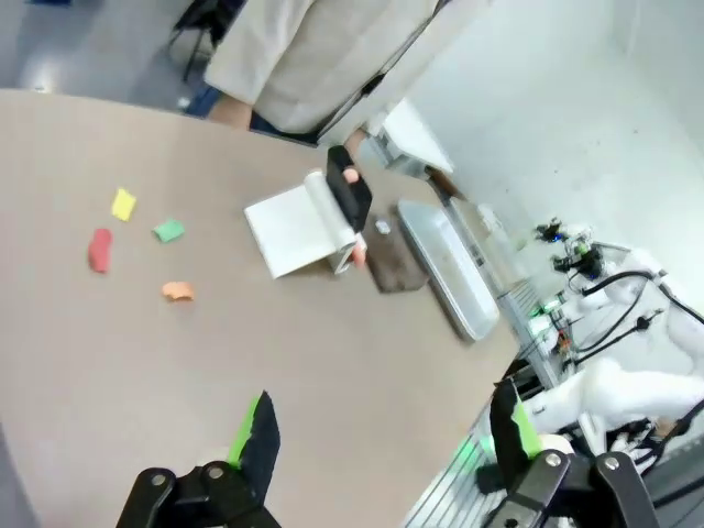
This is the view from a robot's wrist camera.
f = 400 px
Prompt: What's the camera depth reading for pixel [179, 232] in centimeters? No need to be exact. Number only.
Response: 40

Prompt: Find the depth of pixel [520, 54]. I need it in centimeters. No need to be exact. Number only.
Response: 274

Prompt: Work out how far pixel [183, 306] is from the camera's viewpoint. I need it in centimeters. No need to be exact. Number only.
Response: 36

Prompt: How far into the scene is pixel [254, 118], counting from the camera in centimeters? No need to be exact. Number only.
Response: 76

